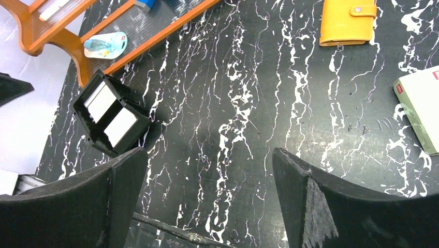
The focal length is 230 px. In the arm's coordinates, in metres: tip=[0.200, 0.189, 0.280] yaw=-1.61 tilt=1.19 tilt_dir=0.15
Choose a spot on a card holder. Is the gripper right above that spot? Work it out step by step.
Card holder: pixel (346, 23)
Where the gripper would land: (280, 174)
Gap right in the image ≈ 0.136 m
Gap up in the image ≈ 0.244 m
Image right, in the arm's axes = (cos(yaw), sin(yaw)) = (cos(-1.61), sin(-1.61)) = (-0.039, -0.999)
Image up, in the arm's axes = (-sin(yaw), cos(yaw)) = (0.999, -0.039)
Move = gap right * image right + gap up * image up = 0.136 * (-0.039, -0.999) + 0.244 * (0.999, -0.039) = (0.238, -0.145) m
New position = tip + move = (0.200, 0.189) + (0.238, -0.145) = (0.438, 0.044) m
Length of the move = sqrt(0.238^2 + (-0.145)^2) = 0.279 m
Lined up (within 0.02 m)? 0.279 >= 0.02, so no
